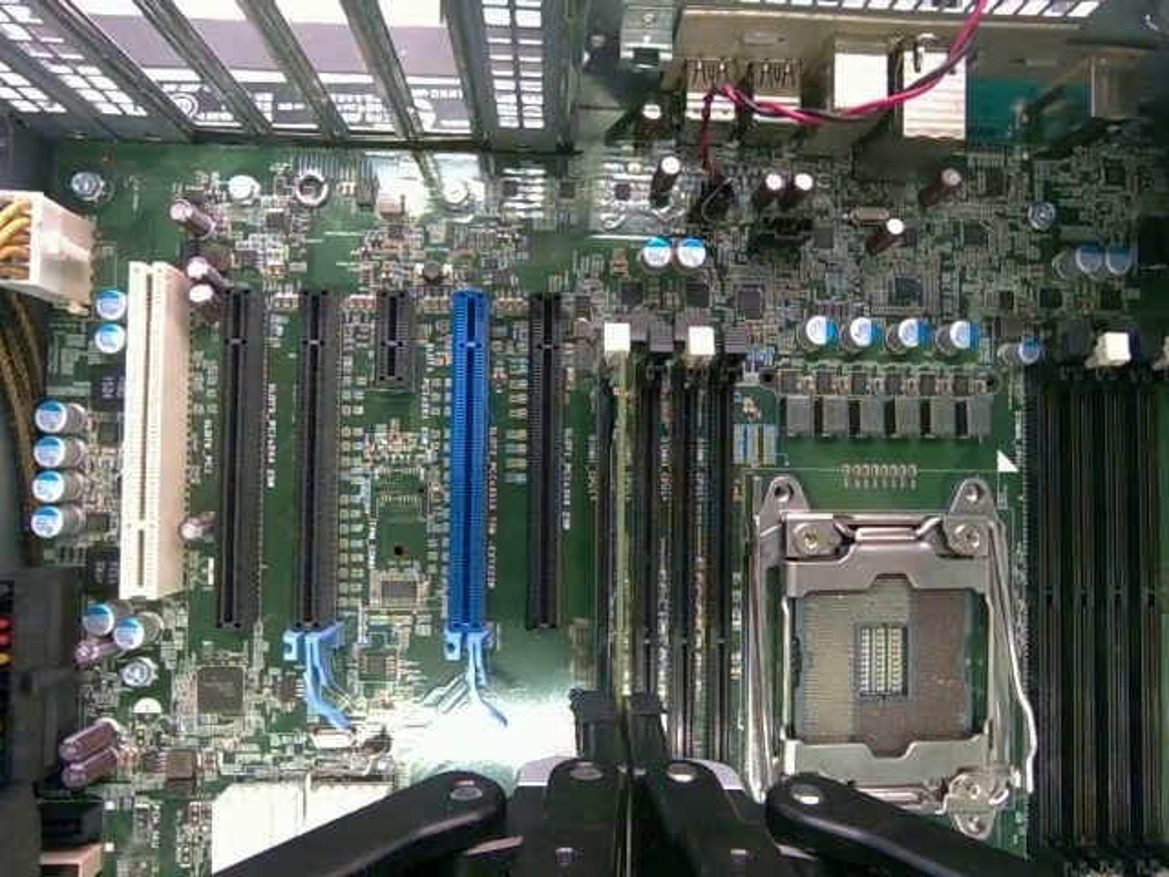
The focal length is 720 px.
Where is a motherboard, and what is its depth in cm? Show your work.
Position in the image: (452, 443)
Edge pixels: (50, 509), (1058, 509)
Span in the image = 1058 − 50 = 1008 px
True span ≈ 28.2 cm
Depth = focal length × true span / span in the image = 720 × 28.2 / 1008 = 20.1 cm
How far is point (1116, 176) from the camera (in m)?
0.216
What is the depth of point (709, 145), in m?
0.207
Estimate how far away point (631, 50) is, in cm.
18.3
